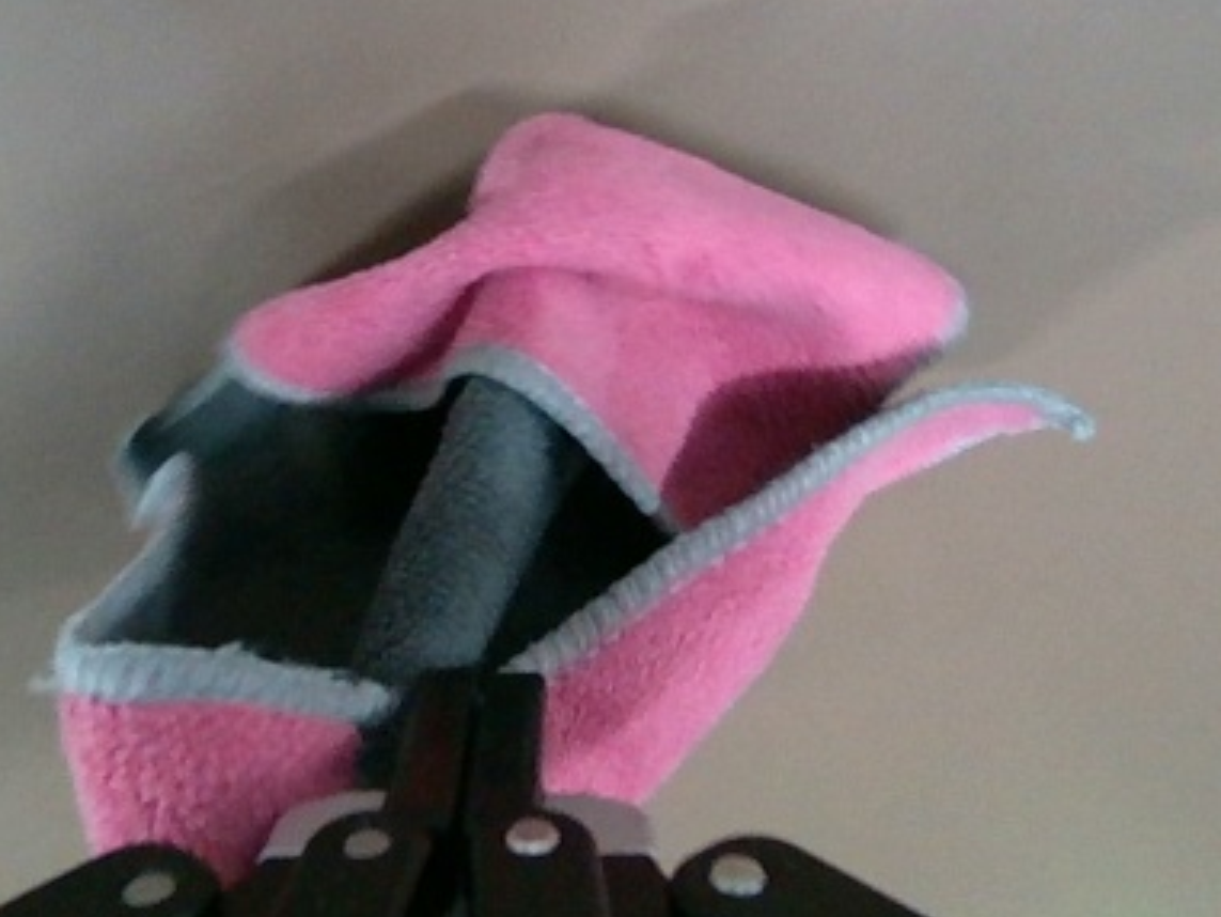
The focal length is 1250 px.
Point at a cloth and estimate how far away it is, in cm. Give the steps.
Pixel: (568, 444)
Endpoints: (95, 846), (846, 225)
Size in pixels = sqrt((846 - 95)^2 + (846 - 225)^2) = 974 px
Real size: about 15.3 cm
Depth = focal length * real size / size in pixels = 1250 * 15.3 / 974 = 19.6 cm
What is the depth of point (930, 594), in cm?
31.7
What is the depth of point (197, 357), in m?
0.28
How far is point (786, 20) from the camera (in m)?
0.24
